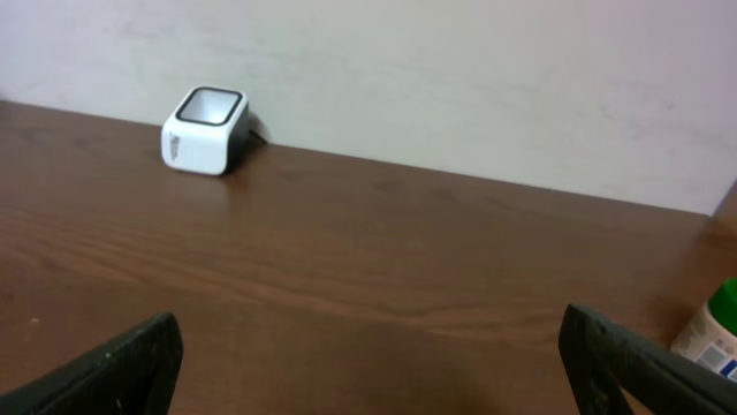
Between the bottle located at (713, 329) and the point at (248, 40), which is further from where the shot was taken?
point at (248, 40)
Order the point at (434, 351) and the point at (693, 140) by distance to the camera: which is closest?
point at (434, 351)
depth check: the point at (428, 225) beyond the point at (438, 188)?
no
Report the depth value at the point at (548, 296). (in cm)
37.9
If you stretched a string from the point at (434, 351) straight to the bottle located at (713, 329), how long would it be, in cm?
22.5
